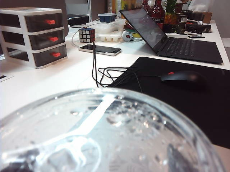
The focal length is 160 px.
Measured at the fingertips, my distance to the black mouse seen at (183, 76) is 13.7 inches.
